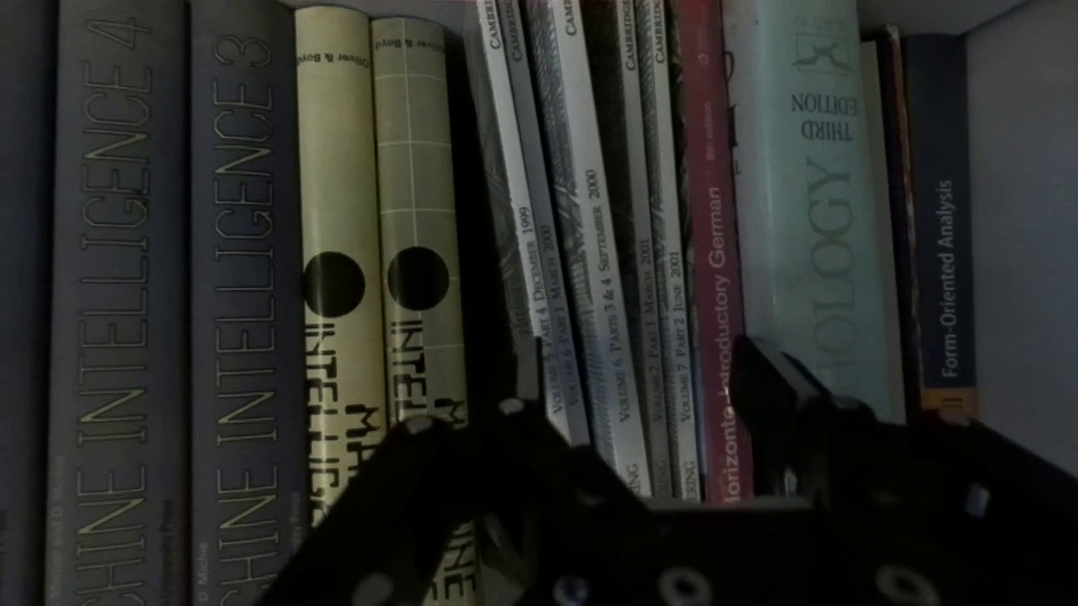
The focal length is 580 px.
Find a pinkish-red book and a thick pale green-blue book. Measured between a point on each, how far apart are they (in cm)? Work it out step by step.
Pinkish-red book: pixel (716, 287), depth ≈ 18.3 cm
Thick pale green-blue book: pixel (830, 201), depth ≈ 17.8 cm
Offset across the image ≈ 4.3 cm
Depth offset = 18.3 - 17.8 = 0.5 cm
Total distance = sqrt(offset across the image^2 + depth offset^2) = sqrt(4.3^2 + 0.5^2) = 4.3 cm
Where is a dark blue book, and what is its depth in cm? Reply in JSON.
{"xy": [942, 220], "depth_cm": 21.8}
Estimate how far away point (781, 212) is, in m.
0.176
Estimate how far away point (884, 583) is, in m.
0.070
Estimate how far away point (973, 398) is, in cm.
21.8
